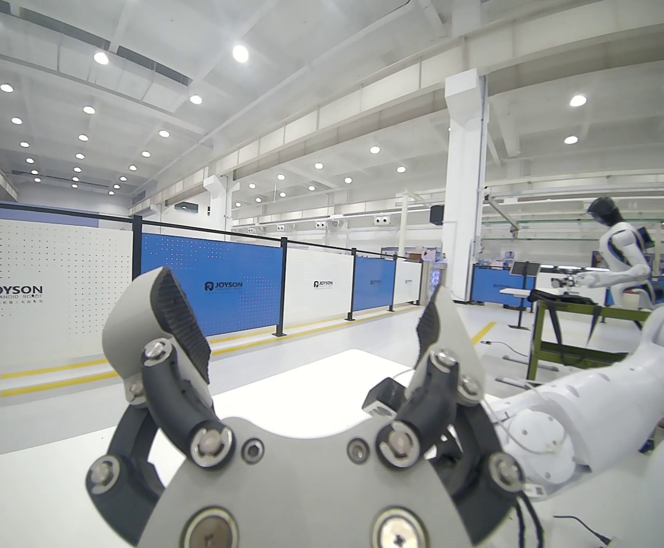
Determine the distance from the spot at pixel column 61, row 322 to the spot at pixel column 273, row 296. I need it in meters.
About 1.79 m.

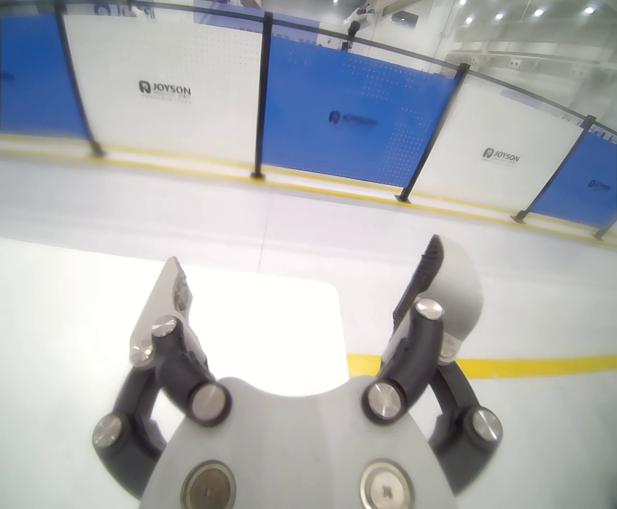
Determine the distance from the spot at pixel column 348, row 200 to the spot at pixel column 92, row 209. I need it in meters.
About 1.89 m.

